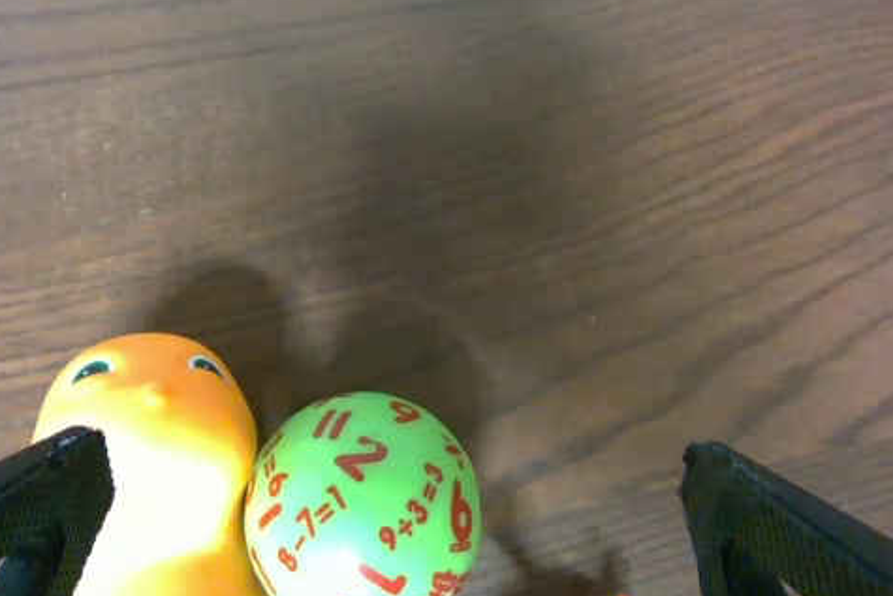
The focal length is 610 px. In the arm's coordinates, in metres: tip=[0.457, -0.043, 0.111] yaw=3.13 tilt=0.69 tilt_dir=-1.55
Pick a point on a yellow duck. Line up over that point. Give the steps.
Yellow duck: pixel (147, 388)
Where the gripper would land: (397, 462)
Gap right in the picture ~ -0.064 m
Gap up in the picture ~ 0.017 m
Picture right, in the arm's axes = (cos(yaw), sin(yaw)) = (cos(3.13), sin(3.13)) = (-1.000, 0.012)
Picture up, in the arm's axes = (-sin(yaw), cos(yaw)) = (-0.012, -1.000)
Move = gap right * picture right + gap up * picture up = -0.064 * (-1.000, 0.012) + 0.017 * (-0.012, -1.000) = (0.064, -0.018) m
Goal = tip + move = (0.457, -0.043) + (0.064, -0.018) = (0.521, -0.061) m
Distance to move = sqrt(0.064**2 + (-0.018)**2) = 0.066 m
Lined up before the move (within 0.02 m)? 0.066 >= 0.02, so no
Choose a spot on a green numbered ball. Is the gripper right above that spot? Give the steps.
Green numbered ball: pixel (361, 489)
Where the gripper would land: (397, 462)
Gap right in the picture ~ -0.008 m
Gap up in the picture ~ -0.006 m
Picture right, in the arm's axes = (cos(yaw), sin(yaw)) = (cos(3.13), sin(3.13)) = (-1.000, 0.012)
Picture up, in the arm's axes = (-sin(yaw), cos(yaw)) = (-0.012, -1.000)
Move = gap right * picture right + gap up * picture up = -0.008 * (-1.000, 0.012) + (-0.006) * (-0.012, -1.000) = (0.008, 0.006) m
Goal = tip + move = (0.457, -0.043) + (0.008, 0.006) = (0.465, -0.037) m
Distance to move = sqrt(0.008**2 + 0.006**2) = 0.010 m
Lined up (within 0.02 m)? 0.010 < 0.02, so yes
